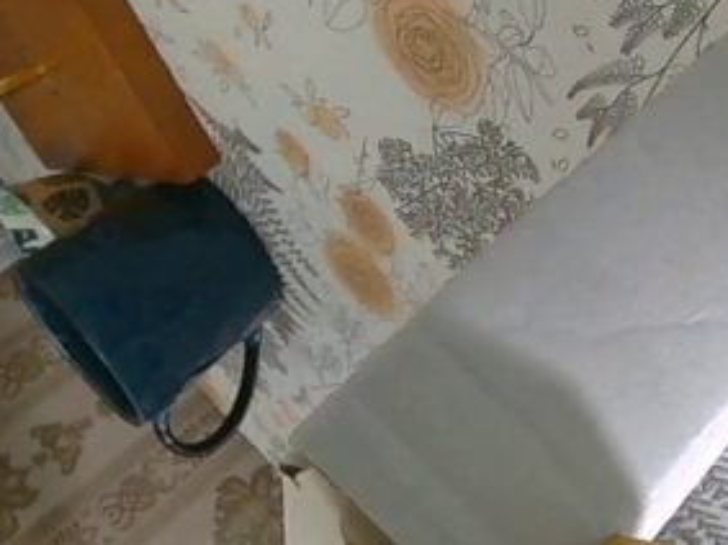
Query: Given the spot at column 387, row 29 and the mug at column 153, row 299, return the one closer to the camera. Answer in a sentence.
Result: Out of the spot at column 387, row 29 and the mug at column 153, row 299, closest to the camera is the spot at column 387, row 29.
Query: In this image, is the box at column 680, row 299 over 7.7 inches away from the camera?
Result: nope
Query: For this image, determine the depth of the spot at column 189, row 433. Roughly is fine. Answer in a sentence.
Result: From the viewpoint of this photo, the spot at column 189, row 433 is 0.82 meters away.
